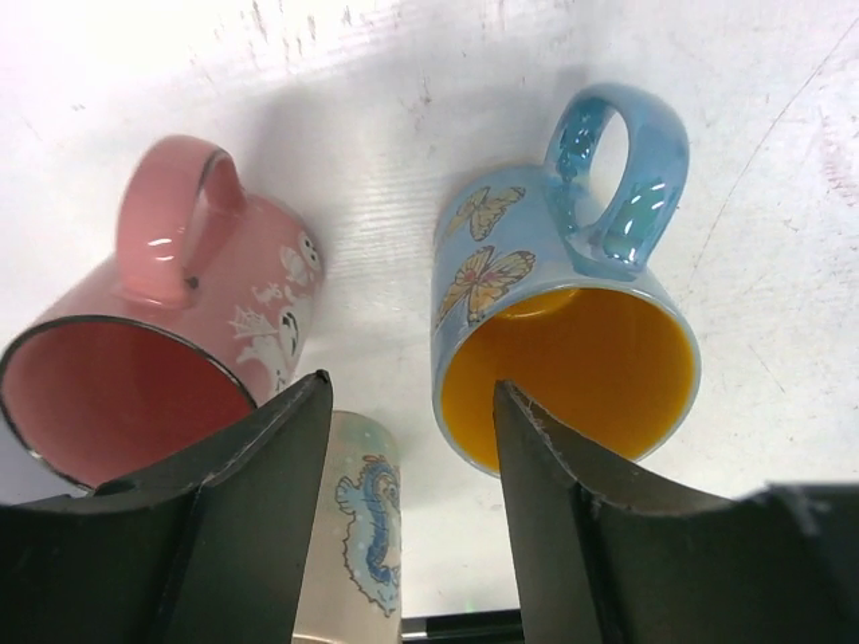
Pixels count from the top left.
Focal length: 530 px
From the camera's view, does the gripper sit left or right of the blue butterfly mug seen at (565, 361)? Left
Are the fingertips left or right of the beige cup seen at (356, 523) from this viewpoint? Right
Which way, up or down in the image, would the beige cup seen at (356, 523) have to slide to end up at the blue butterfly mug seen at (565, 361)? Up
With a forward move of 7.6 cm, do the fingertips end up short of where they'd be level with the blue butterfly mug seen at (565, 361)? Nope
